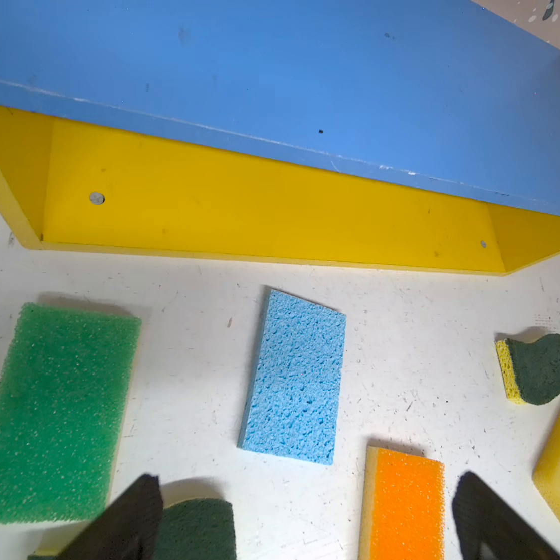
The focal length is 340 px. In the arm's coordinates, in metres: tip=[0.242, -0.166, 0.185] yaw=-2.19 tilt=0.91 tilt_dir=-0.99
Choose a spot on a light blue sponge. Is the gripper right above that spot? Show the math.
Light blue sponge: at (295, 378)
Spot straight below the gripper: (197, 457)
Offset right in the picture ≈ 0.069 m
Offset up in the picture ≈ 0.053 m
Picture right, in the arm's axes = (cos(yaw), sin(yaw)) = (cos(-2.19), sin(-2.19)) = (-0.580, -0.814)
Picture up, in the arm's axes = (-sin(yaw), cos(yaw)) = (0.814, -0.580)
Move = offset right × picture right + offset up × picture up = 0.069 × (-0.580, -0.814) + 0.053 × (0.814, -0.580) = (0.003, -0.087) m
Goal = tip + move = (0.242, -0.166) + (0.003, -0.087) = (0.245, -0.253) m
Length of the move = √(0.003² + (-0.087)²) = 0.087 m
Lined up (within 0.02 m)? 0.087 ≥ 0.02, so no
